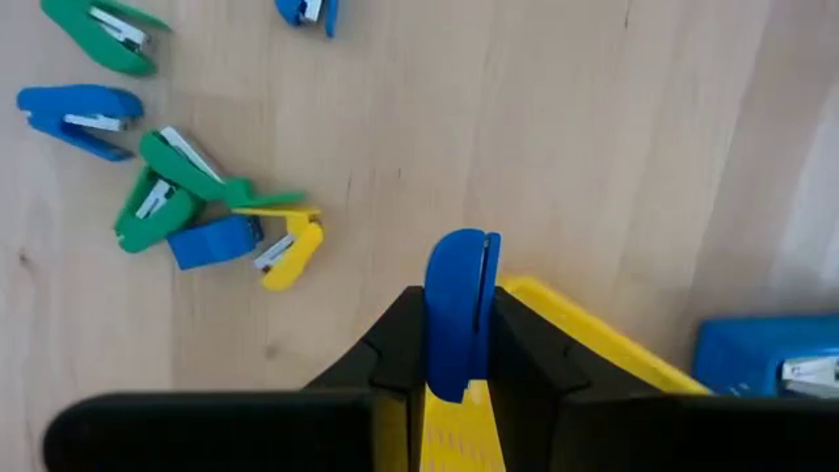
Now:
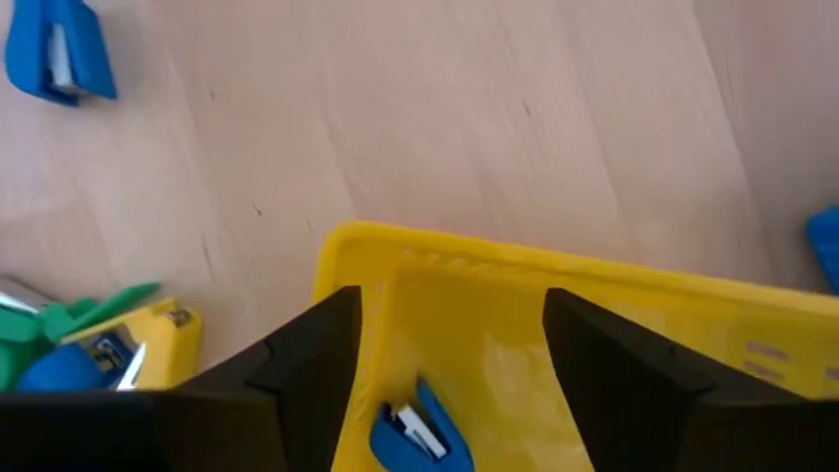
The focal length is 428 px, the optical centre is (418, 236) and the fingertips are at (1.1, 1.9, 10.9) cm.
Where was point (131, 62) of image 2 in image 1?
[353, 17]
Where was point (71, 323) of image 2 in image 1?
[246, 200]
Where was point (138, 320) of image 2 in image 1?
[295, 219]
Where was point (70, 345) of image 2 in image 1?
[241, 217]
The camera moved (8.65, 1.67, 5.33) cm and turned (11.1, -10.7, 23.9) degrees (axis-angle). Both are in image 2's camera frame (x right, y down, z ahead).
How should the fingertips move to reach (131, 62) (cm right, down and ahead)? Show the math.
Match in image 1: (353, 17)
Lens distortion: small
Corrected for the turn = (353, 17) rotated by (-11.1, 10.7, -23.9) degrees = (374, 140)
Shift in x = 374 − 131 = 243 px
Pixels from centre = 374 − 418 = -44 px
Depth = (focal length × move right − pixels from centre × move ahead) ÷ shift = (428 × 8.65 − (-44) × 5.33) ÷ 243 = (3702.2 − (-234.52)) ÷ 243 = 3936.72 ÷ 243 = 16.2 cm
Right of the camera ≈ -11.0 cm
Down from the camera ≈ -6.7 cm
Offset = (right, down, depth) − fingertips = (-11.0, -6.7, 16.2) − (1.1, 1.9, 10.9) = (-12.1, -8.6, 5.3) cm
If I closed now, would that point be between the fingertips? no
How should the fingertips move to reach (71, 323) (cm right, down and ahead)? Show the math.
Match in image 1: (246, 200)
Lens distortion: small
Corrected for the turn = (246, 200) rotated by (-11.1, 10.7, -23.9) degrees = (346, 335)
Shift in x = 346 − 71 = 275 px
Pixels from centre = 346 − 418 = -72 px
Depth = (focal length × move right − pixels from centre × move ahead) ÷ shift = (428 × 8.65 − (-72) × 5.33) ÷ 275 = (3702.2 − (-383.76)) ÷ 275 = 4085.96 ÷ 275 = 14.9 cm
Right of the camera ≈ -12.3 cm
Down from the camera ≈ 3.0 cm
Offset = (right, down, depth) − fingertips = (-12.3, 3.0, 14.9) − (1.1, 1.9, 10.9) = (-13.4, 1.1, 4.0) cm
If I closed now, would that point be between the fingertips? no
